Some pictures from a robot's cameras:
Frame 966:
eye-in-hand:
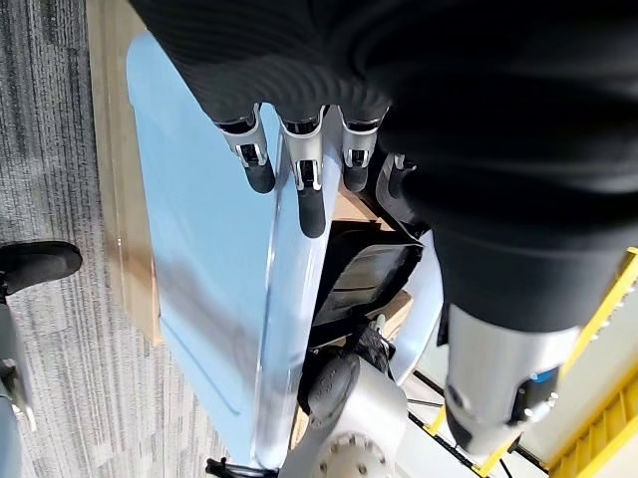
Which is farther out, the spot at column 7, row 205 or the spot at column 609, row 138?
Between the spot at column 609, row 138 and the spot at column 7, row 205, the one that lies farther from the camera is the spot at column 7, row 205.
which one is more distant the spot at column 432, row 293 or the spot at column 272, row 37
Ranking the spot at column 432, row 293 and the spot at column 272, row 37 by depth, the farther comes out as the spot at column 432, row 293.
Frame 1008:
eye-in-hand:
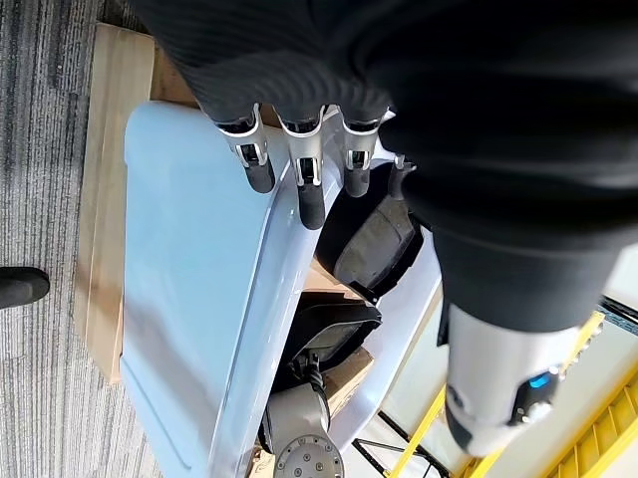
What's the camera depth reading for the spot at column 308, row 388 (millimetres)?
Along the camera's viewing axis, the spot at column 308, row 388 is 335 mm out.
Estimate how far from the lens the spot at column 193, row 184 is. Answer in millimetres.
Looking through the camera, the spot at column 193, row 184 is about 282 mm away.
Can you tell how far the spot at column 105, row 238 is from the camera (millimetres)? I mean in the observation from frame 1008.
From the lens, the spot at column 105, row 238 is about 525 mm away.
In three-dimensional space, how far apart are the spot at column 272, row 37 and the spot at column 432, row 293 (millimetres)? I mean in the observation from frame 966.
The direct distance between the spot at column 272, row 37 and the spot at column 432, row 293 works out to 590 mm.
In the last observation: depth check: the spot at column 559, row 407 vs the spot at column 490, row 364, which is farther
Of the pair the spot at column 559, row 407 and the spot at column 490, row 364, the one farther out is the spot at column 559, row 407.
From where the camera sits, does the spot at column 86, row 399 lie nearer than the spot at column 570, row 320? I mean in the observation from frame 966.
No.
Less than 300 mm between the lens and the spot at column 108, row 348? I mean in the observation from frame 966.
No.
